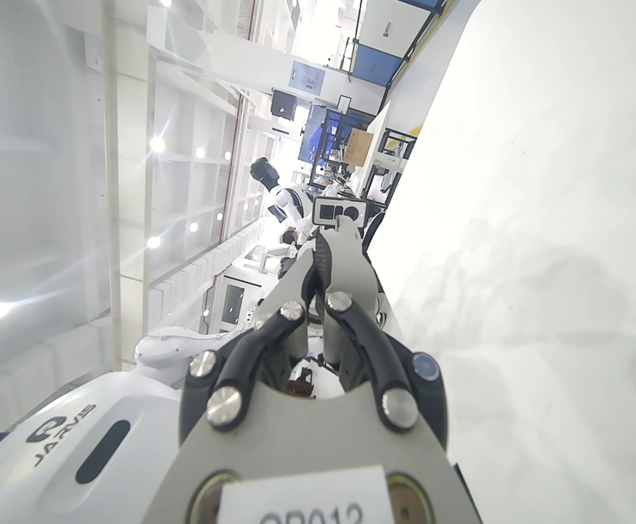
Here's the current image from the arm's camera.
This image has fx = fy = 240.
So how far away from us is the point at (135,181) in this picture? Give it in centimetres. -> Around 295.5 cm.
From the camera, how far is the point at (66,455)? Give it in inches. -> 10.6 in from the camera.
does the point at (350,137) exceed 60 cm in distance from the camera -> Yep
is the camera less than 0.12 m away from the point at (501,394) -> Nope
